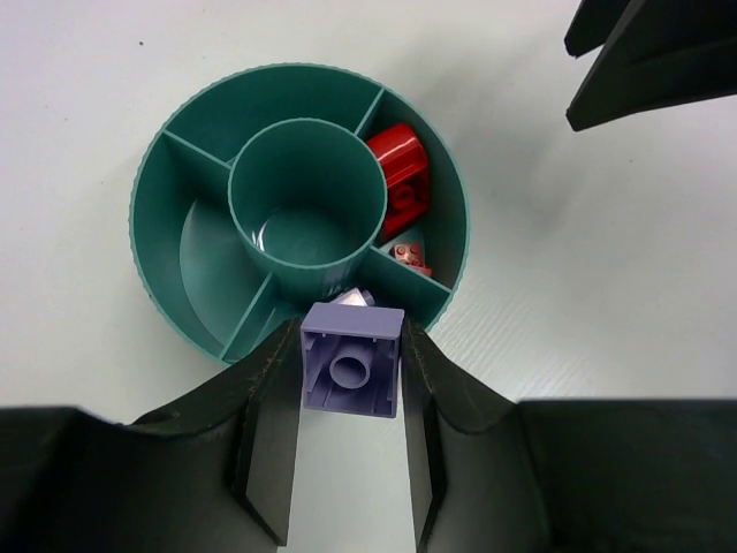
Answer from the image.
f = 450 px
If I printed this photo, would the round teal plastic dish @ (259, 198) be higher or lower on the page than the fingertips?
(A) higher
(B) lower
(A) higher
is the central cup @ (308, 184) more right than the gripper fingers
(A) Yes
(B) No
(B) No
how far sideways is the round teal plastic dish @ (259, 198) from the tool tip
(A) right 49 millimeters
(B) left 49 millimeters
(B) left 49 millimeters
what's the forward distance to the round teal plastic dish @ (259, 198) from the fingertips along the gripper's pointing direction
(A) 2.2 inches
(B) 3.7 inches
(B) 3.7 inches
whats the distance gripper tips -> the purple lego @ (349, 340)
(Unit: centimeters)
0.3 centimeters
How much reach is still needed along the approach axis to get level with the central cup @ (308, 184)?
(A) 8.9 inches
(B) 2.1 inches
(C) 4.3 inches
(C) 4.3 inches
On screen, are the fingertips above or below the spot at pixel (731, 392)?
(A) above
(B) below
(A) above
